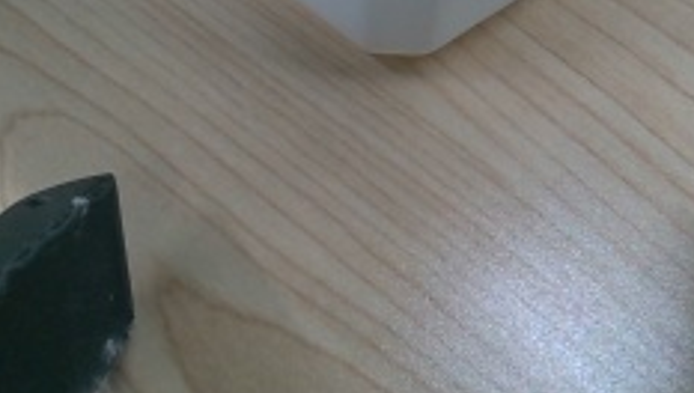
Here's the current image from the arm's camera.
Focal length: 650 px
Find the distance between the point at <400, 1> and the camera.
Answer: Approximately 3.8 inches
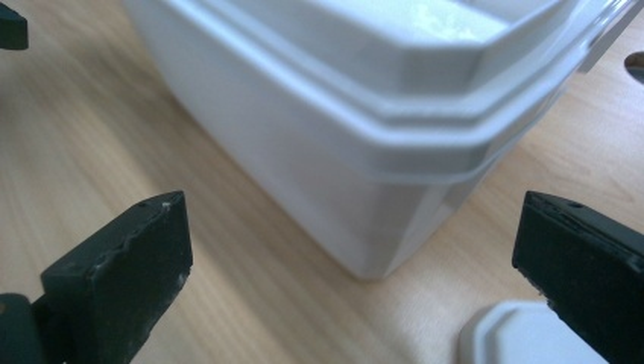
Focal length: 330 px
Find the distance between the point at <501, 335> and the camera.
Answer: Approximately 5.3 inches
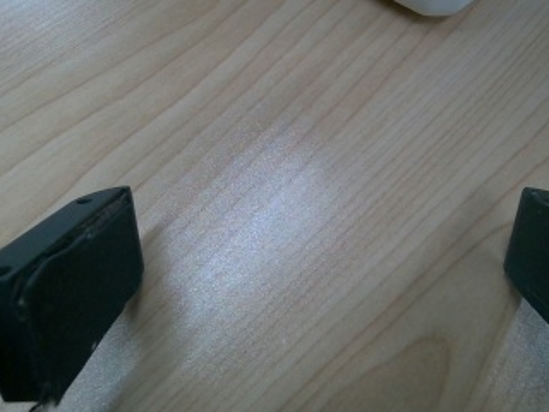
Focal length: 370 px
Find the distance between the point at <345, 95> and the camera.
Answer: Approximately 4.7 inches
